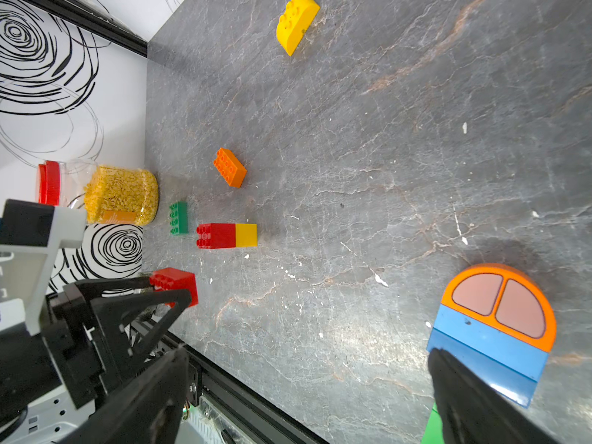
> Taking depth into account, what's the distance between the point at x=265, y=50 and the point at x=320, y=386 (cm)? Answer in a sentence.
It comes to 44.3 cm.
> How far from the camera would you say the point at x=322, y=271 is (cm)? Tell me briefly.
Depth: 30.1 cm.
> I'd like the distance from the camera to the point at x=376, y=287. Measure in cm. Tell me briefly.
About 25.4 cm from the camera.
